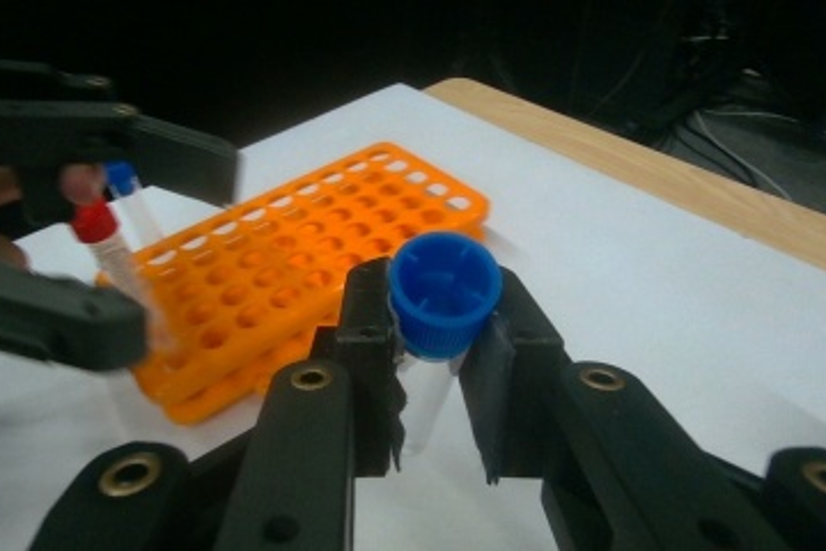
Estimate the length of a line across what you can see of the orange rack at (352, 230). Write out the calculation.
Actual size ≈ 21.3 cm
Edges: (175, 334), (468, 187)
Apparent size = √((468 - 175)² + (334 - 187)²) = 328 px
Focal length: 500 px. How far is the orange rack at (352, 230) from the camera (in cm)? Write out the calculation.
Distance from the camera = focal length × actual size / apparent size = 500 × 21.3 / 328 = 32.5 cm
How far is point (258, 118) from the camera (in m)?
1.185
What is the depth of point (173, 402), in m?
0.254
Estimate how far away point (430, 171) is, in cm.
37.1
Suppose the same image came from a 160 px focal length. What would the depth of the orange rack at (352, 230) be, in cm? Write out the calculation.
Distance from the camera = focal length × actual size / apparent size = 160 × 21.3 / 328 = 10.4 cm
